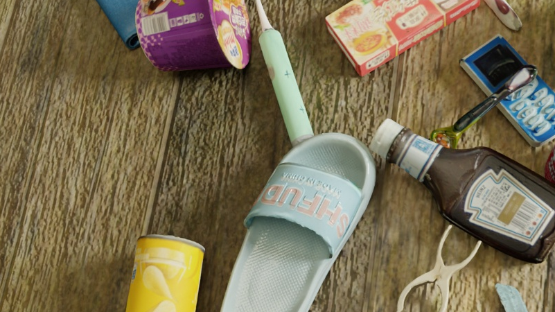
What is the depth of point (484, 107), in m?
0.618
